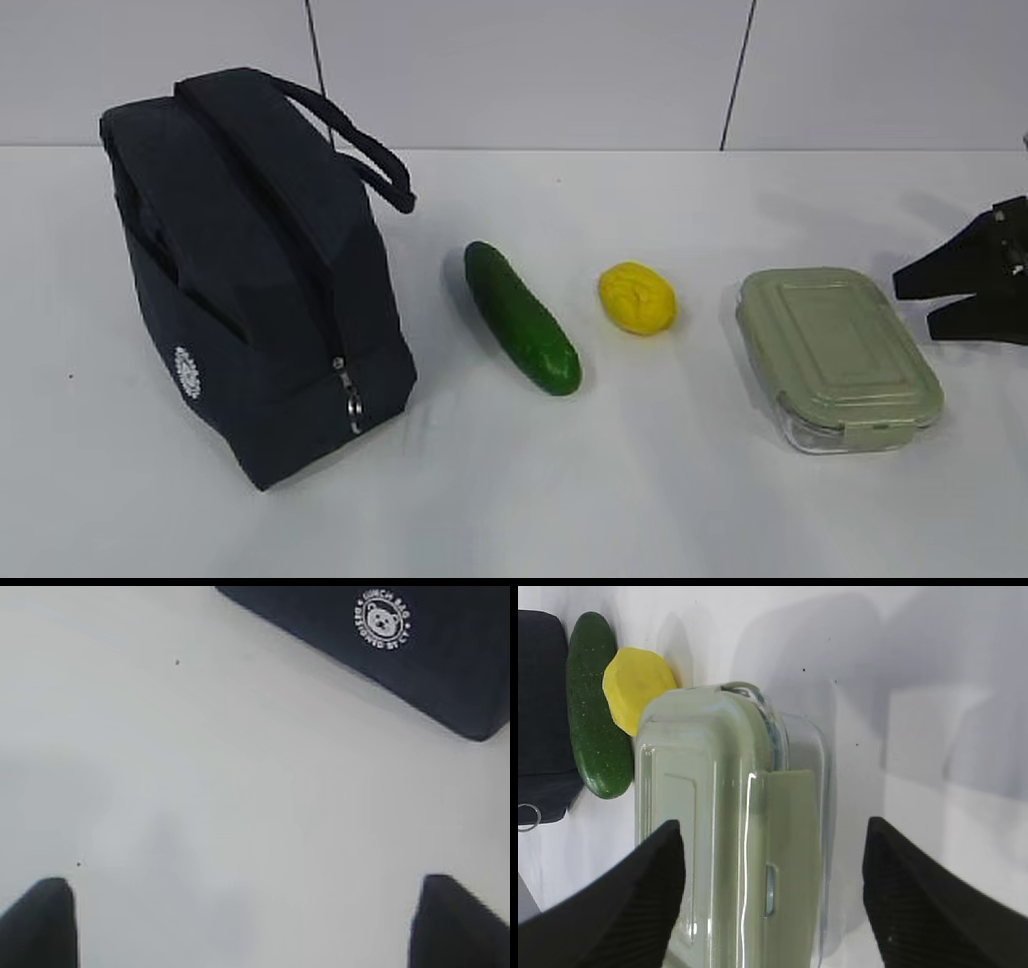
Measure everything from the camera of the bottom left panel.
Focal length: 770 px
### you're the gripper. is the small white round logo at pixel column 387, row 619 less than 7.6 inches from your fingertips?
no

